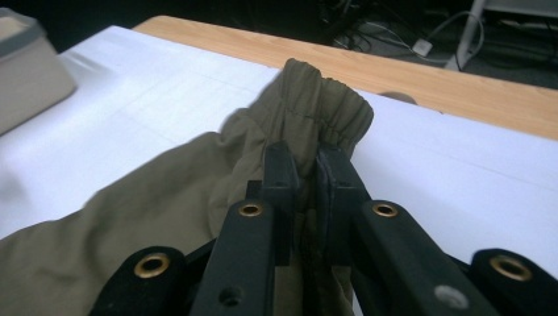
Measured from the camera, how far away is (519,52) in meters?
1.348

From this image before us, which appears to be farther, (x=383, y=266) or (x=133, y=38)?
(x=133, y=38)

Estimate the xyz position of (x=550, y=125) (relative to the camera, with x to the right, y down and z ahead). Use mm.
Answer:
(234, -28, 245)

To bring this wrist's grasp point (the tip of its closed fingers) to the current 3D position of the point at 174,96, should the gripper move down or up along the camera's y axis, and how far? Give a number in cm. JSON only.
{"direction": "up", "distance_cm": 8.1}

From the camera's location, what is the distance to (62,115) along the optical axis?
0.361 m

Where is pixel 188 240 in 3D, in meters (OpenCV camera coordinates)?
(-0.061, 0.056, 0.194)

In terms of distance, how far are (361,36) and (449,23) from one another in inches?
18.20

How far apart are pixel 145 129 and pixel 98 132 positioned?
61mm

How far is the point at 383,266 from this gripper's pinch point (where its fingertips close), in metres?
0.059

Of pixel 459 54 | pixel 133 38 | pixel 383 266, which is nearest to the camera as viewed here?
pixel 383 266

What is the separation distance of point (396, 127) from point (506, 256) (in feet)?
0.678

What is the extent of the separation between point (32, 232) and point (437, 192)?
28.8 centimetres

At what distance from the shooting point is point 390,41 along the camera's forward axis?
1.586 m

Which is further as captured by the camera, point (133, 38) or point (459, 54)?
point (459, 54)

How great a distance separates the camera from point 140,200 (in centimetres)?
21.0

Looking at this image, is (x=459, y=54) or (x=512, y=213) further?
(x=459, y=54)

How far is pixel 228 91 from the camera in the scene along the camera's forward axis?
334 millimetres

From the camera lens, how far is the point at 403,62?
0.345 meters

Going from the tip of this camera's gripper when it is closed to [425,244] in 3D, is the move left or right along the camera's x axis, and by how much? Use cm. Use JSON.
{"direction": "right", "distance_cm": 2.1}

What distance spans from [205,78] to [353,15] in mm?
1562

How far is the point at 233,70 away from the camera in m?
0.364

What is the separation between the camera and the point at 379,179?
219 millimetres

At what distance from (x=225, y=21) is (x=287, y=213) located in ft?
4.825

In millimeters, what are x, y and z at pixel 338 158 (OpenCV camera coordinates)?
(21, 0, 99)

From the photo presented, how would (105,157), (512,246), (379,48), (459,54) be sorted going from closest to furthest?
(512,246) < (105,157) < (459,54) < (379,48)

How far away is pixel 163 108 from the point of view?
0.333 meters

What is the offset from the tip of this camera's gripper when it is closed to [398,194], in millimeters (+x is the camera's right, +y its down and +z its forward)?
(78, 20, 95)
